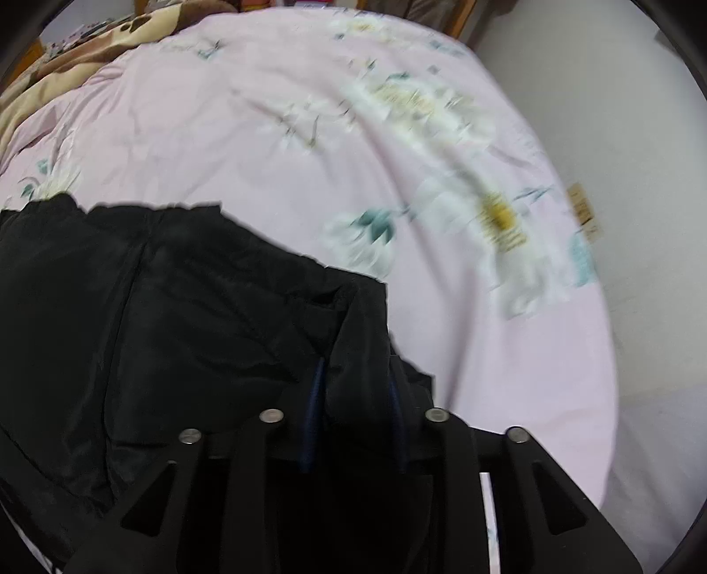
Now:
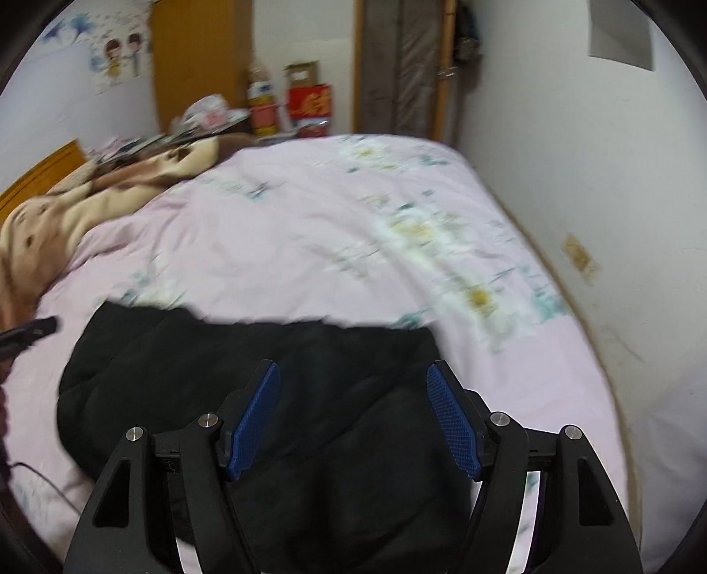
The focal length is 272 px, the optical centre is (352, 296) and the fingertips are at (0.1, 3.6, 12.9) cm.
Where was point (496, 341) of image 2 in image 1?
[517, 298]
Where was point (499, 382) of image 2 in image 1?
[512, 367]
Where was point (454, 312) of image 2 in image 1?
[456, 227]
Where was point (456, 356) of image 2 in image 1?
[442, 307]
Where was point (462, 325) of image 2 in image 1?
[467, 253]
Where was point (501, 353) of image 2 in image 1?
[522, 319]
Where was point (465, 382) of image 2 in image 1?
[453, 354]
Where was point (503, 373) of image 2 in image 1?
[522, 353]
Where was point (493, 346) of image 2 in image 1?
[513, 304]
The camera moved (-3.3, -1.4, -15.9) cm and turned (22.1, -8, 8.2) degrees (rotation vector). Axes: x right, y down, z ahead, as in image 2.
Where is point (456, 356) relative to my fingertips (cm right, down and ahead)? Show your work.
Same point in image 1: (442, 307)
Lens distortion: too large to triangulate
Depth by eye ≈ 32.4 cm
Right of the camera ≈ 13.3 cm
Down from the camera ≈ 7.7 cm
Offset = (right, down, depth) - fingertips = (13.3, 7.7, 32.4) - (0.1, 3.6, 12.9) = (13.2, 4.1, 19.5) cm
Would the fingertips close on that exact spot? no
